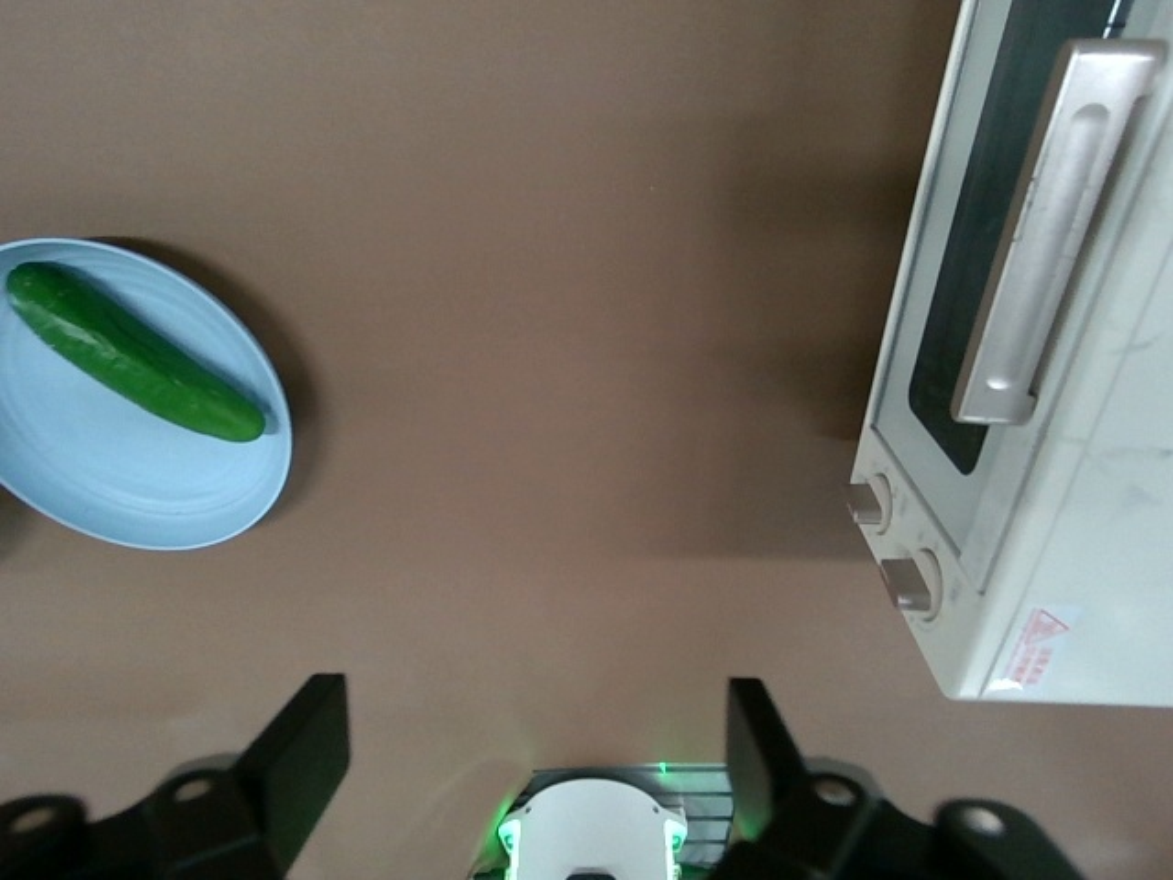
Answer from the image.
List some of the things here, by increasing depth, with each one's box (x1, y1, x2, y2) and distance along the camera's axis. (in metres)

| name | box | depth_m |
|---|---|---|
| white toaster oven | [849, 0, 1173, 706] | 0.291 |
| green cucumber | [5, 262, 266, 442] | 0.415 |
| light blue plate | [0, 238, 291, 550] | 0.495 |

